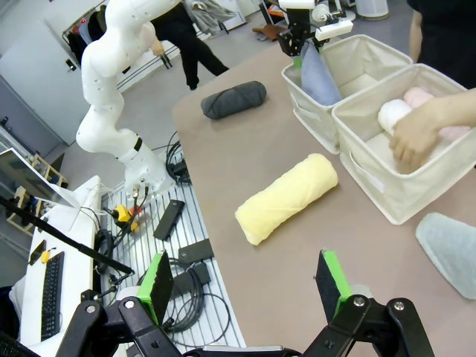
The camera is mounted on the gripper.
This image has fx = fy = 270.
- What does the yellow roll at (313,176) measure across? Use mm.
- Just about 76 mm.
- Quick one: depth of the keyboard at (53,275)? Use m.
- 0.897 m, roughly.
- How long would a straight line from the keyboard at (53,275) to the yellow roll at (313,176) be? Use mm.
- 1070 mm
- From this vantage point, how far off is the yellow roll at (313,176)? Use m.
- 0.513 m or so.
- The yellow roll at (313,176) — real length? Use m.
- 0.218 m, roughly.
